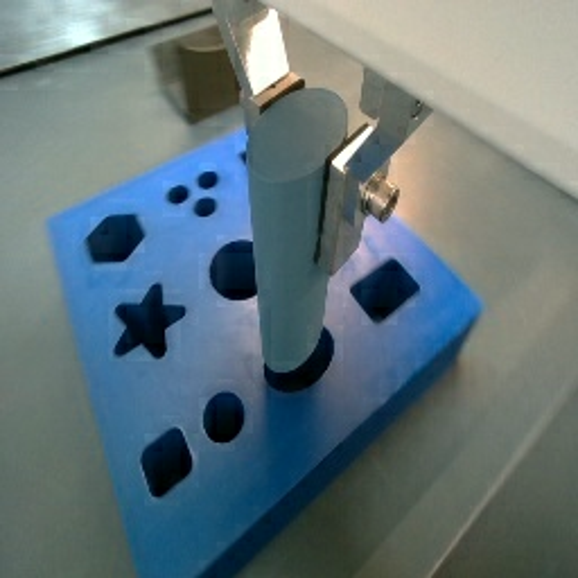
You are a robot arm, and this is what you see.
Q: So how far away from us is the point at <407, 369> in this picture? Measure in inches. Return JSON.
A: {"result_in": 8.2}
Q: Judging from the image, how far is the point at <125, 21> from the point at <19, 62>? Measure in inches. Return JSON.
A: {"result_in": 6.1}
Q: Please identify which of the point at <50, 224> and the point at <407, 84> is nearest the camera. Return JSON.
A: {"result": "point at <407, 84>"}
Q: Of the two, the point at <125, 21> and the point at <118, 482>, which is closest to the camera? Return JSON.
A: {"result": "point at <118, 482>"}
